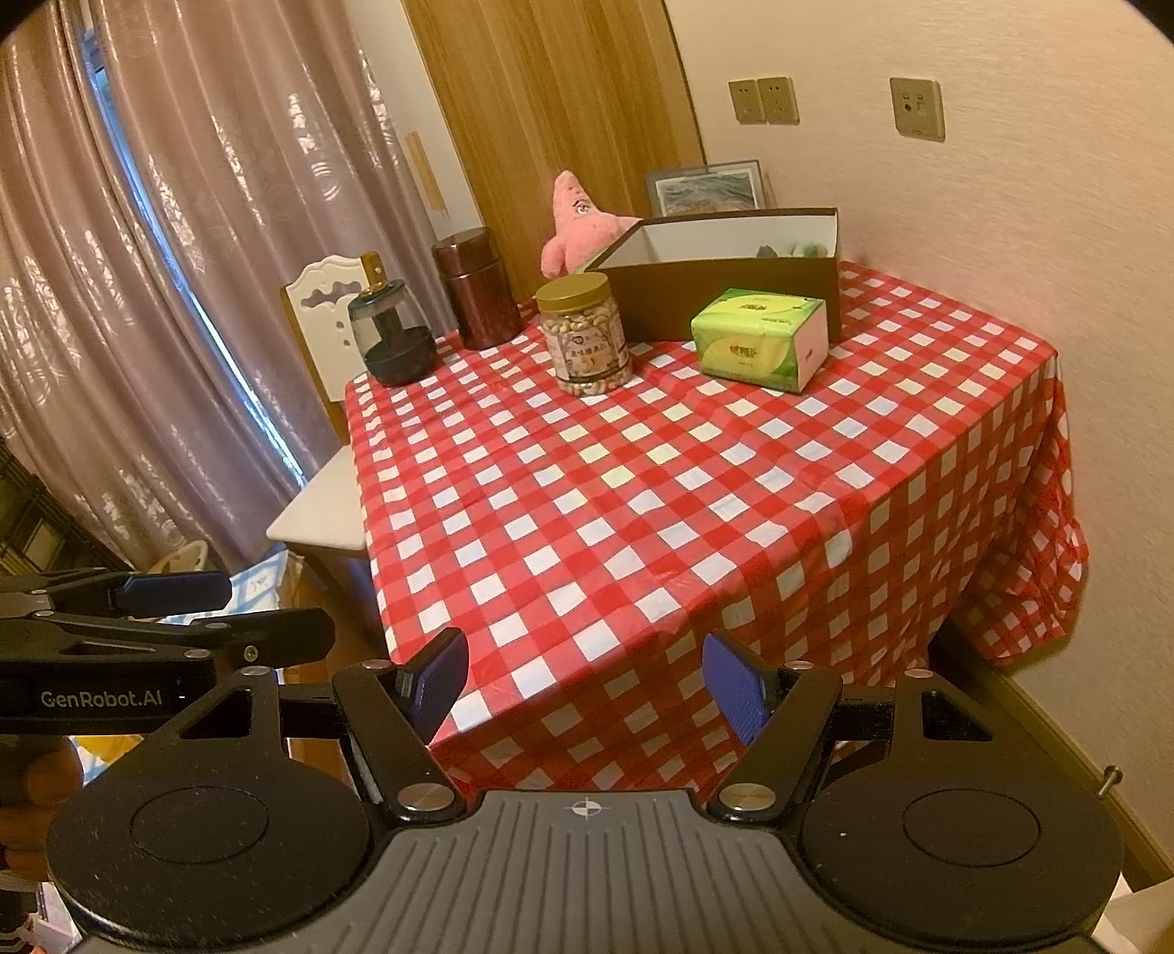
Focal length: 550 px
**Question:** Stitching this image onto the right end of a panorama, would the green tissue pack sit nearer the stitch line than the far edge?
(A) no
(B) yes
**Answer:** (A) no

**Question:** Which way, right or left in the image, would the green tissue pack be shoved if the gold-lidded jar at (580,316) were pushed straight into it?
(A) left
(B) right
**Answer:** (B) right

